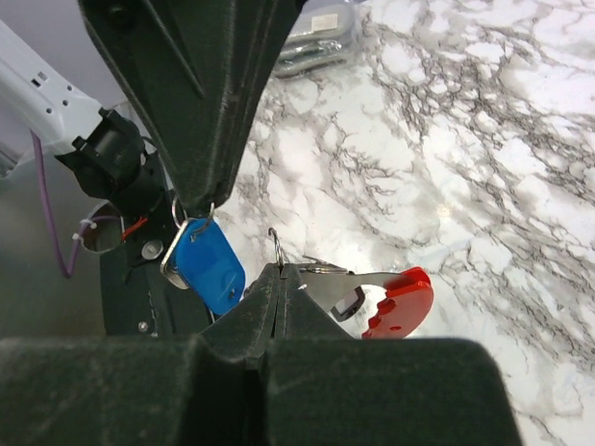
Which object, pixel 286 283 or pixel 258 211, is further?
pixel 258 211

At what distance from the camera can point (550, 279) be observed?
351 mm

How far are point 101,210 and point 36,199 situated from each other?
5.93 inches

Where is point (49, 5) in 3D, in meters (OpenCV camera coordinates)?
(-0.376, -0.330, 0.566)

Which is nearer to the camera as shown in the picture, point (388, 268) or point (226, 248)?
point (226, 248)

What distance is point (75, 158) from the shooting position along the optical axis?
0.41 meters

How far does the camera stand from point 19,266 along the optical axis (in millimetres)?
540

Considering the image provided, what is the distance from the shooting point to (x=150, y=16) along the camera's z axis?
0.416 feet

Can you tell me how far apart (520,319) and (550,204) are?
0.444 ft

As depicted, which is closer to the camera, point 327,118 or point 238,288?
point 238,288

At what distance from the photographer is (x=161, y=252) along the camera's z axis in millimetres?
481

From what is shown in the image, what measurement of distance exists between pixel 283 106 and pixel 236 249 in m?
0.26

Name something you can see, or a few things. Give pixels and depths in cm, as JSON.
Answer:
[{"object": "blue-headed key", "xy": [209, 266], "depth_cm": 13.4}]

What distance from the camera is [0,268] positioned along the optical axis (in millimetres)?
548

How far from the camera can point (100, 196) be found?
461mm

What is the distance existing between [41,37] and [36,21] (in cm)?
2.4

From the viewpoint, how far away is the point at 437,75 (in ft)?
1.78

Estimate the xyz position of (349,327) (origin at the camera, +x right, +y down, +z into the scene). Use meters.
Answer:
(0.052, 0.104, 0.376)
